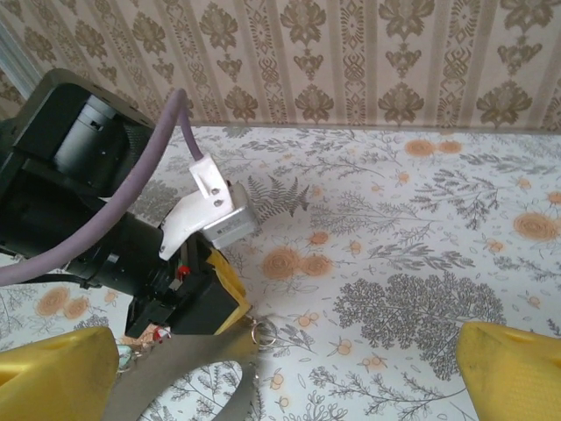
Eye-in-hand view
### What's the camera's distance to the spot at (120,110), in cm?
20.7 cm.

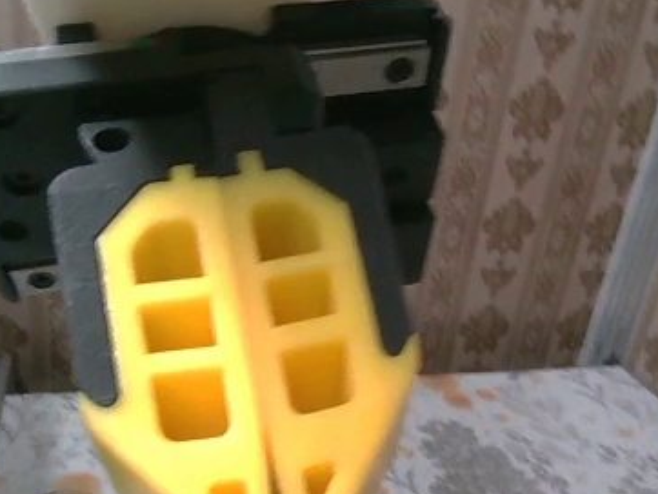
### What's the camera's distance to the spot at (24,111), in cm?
12.2 cm.

